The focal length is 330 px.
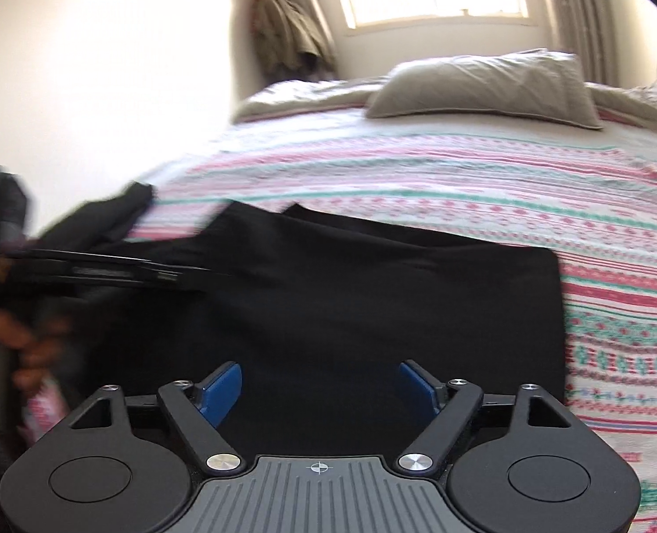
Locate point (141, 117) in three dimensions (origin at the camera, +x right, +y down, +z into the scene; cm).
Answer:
(-99.6, -82.5, 143.5)

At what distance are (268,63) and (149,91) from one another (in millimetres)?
994

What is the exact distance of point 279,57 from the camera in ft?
6.70

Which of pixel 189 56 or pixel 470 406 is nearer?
pixel 470 406

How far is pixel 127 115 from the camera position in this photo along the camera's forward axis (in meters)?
1.36

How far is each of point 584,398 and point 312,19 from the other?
8.934ft

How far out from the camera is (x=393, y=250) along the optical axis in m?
0.25

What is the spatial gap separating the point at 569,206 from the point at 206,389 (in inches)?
15.85

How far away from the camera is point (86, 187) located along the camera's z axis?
1.22 m

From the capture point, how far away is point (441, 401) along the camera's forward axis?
9.1 centimetres

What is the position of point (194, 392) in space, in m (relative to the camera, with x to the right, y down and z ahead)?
(-0.042, 0.039, 0.093)

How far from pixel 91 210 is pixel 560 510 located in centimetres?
79.7

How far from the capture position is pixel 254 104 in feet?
4.29

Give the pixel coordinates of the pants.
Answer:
(364, 300)

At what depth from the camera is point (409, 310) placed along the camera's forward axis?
0.20 meters

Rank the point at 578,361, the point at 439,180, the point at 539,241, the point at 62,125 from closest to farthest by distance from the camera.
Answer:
1. the point at 578,361
2. the point at 539,241
3. the point at 439,180
4. the point at 62,125

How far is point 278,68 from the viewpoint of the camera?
2103 millimetres

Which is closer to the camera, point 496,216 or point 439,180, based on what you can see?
point 496,216
